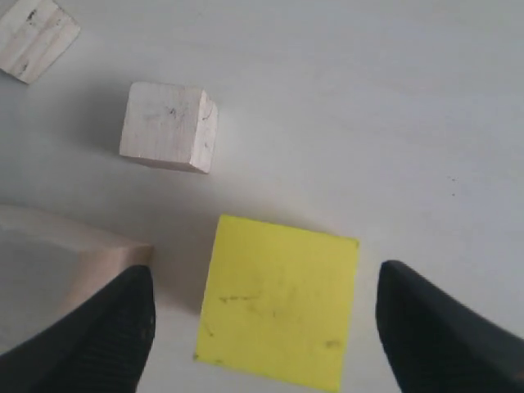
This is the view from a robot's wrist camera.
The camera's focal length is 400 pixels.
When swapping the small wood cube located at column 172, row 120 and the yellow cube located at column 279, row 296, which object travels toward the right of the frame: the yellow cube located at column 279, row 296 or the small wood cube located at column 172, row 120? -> the small wood cube
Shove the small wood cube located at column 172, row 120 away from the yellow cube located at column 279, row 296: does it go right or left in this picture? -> left
